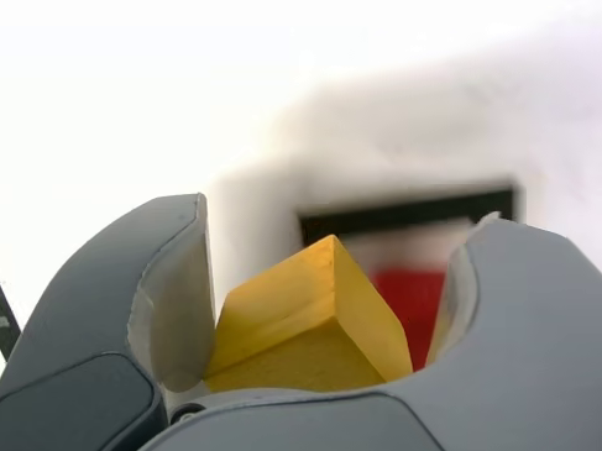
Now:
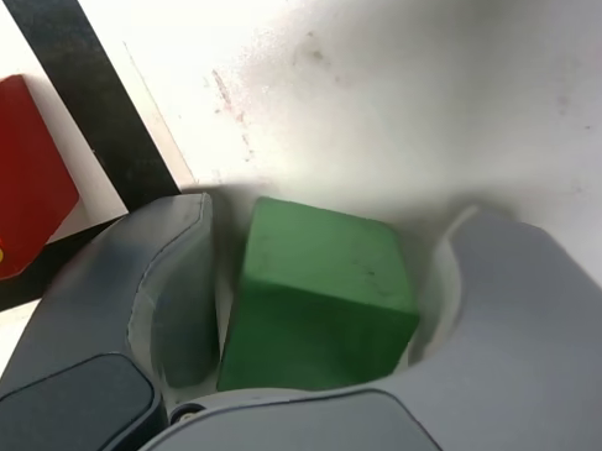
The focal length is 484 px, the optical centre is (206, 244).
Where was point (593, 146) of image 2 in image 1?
out of view
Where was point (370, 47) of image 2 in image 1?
out of view
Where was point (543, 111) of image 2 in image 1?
out of view
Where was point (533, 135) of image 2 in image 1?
out of view
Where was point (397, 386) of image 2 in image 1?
on the gripper
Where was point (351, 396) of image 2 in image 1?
on the gripper
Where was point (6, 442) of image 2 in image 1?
on the gripper
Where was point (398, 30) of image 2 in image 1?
out of view
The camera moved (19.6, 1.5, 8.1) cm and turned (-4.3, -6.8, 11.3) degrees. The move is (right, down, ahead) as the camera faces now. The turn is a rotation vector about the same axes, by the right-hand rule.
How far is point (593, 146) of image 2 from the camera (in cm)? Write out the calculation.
Same point in image 1: out of view, so can't triangulate
Depth ≈ 11.7 cm
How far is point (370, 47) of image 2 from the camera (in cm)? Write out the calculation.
Same point in image 1: out of view, so can't triangulate
Depth ≈ 11.4 cm
